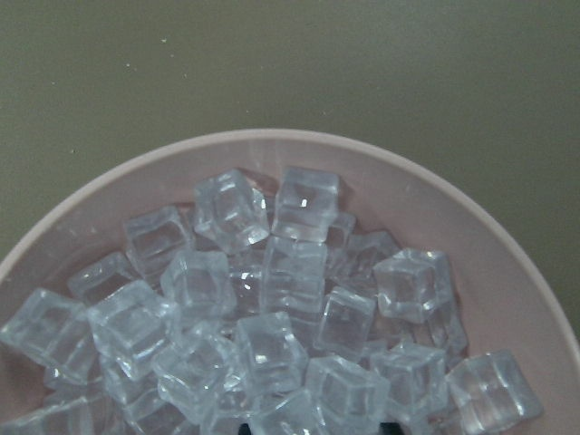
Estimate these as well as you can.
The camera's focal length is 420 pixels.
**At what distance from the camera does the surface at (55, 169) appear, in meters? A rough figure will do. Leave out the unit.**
0.24

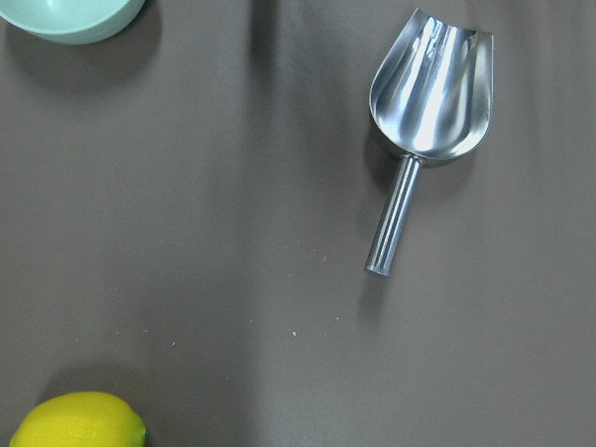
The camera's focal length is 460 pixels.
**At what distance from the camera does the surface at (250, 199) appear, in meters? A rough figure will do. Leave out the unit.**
0.38

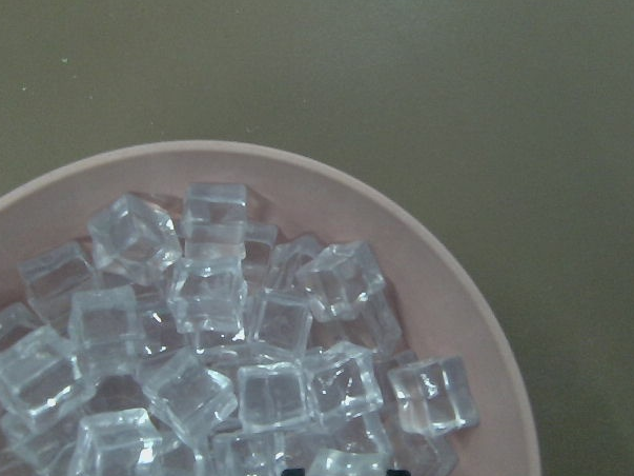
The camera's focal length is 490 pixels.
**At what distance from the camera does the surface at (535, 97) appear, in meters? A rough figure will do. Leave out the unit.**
0.29

